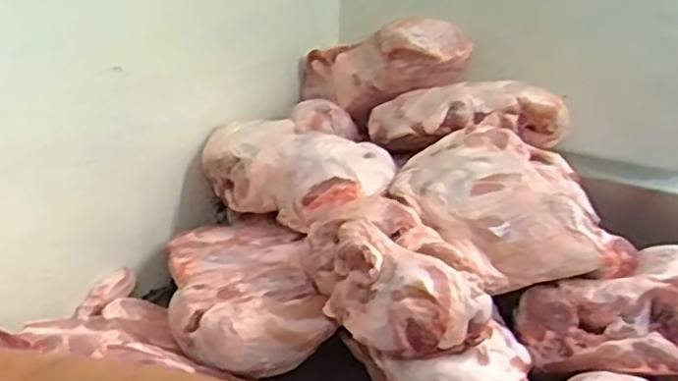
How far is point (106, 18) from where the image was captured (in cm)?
118.1

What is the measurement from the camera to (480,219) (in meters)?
1.065

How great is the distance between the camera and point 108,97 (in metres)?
1.210

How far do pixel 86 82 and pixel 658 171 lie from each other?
110.4 cm

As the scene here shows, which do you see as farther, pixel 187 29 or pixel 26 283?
pixel 187 29

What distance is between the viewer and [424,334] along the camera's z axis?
872 millimetres

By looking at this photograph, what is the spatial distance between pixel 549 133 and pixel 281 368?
69.0cm

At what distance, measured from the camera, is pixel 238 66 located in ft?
4.489

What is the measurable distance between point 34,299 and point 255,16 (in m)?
0.687

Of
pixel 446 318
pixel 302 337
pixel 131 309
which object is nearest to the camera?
pixel 446 318

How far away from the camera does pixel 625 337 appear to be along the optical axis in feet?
3.113

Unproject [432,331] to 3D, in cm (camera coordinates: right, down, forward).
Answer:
(11.4, 17.1, 86.9)

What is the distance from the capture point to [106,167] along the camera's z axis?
1.228 meters

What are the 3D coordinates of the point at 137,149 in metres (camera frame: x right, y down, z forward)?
(-0.359, -0.073, 1.271)

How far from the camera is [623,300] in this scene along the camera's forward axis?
968 millimetres

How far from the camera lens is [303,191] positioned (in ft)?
3.888

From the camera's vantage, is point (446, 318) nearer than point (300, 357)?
Yes

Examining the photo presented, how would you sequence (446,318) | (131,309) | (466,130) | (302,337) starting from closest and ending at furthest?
(446,318) → (302,337) → (131,309) → (466,130)

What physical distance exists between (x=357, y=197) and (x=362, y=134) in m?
0.411

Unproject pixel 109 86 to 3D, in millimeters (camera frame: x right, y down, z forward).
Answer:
(-387, -175, 1207)

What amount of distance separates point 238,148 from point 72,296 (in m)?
0.366

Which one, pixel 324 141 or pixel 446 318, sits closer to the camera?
pixel 446 318

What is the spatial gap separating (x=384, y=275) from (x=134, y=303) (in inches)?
18.11
